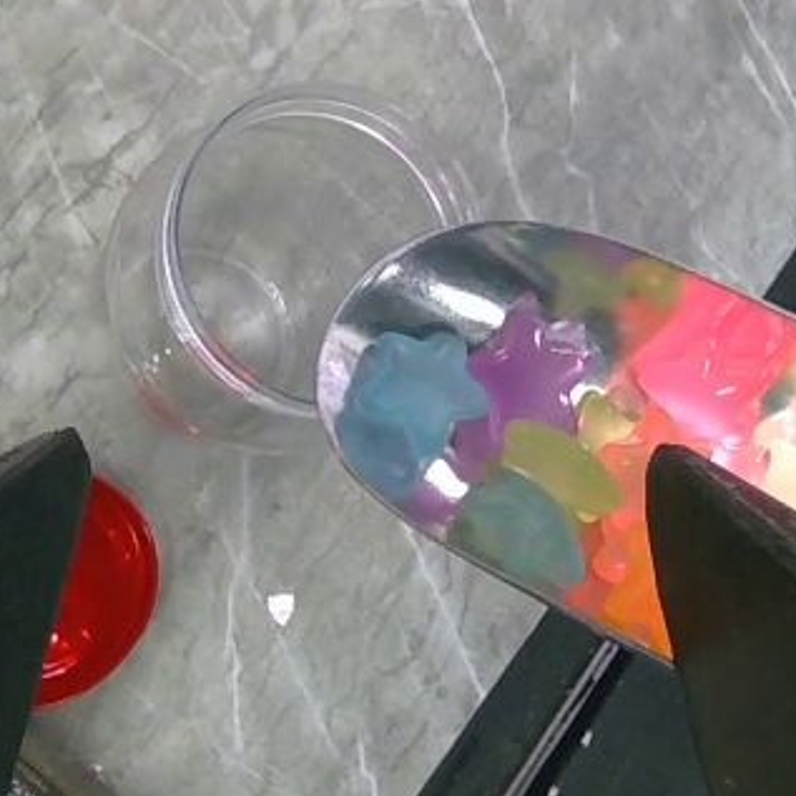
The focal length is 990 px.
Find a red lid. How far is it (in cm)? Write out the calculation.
Location: (111, 593)
Edge pixels: (82, 695), (134, 506)
Size in the image = sqrt((134 - 82)^2 + (695 - 506)^2) = 196 px
Real size ≈ 5.1 cm
Distance = focal length * real size / size in the image = 990 * 5.1 / 196 = 25.8 cm
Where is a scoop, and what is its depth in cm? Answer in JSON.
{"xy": [508, 372], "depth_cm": 17.0}
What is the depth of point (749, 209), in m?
0.388
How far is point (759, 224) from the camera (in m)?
0.389
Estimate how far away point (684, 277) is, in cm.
16.8
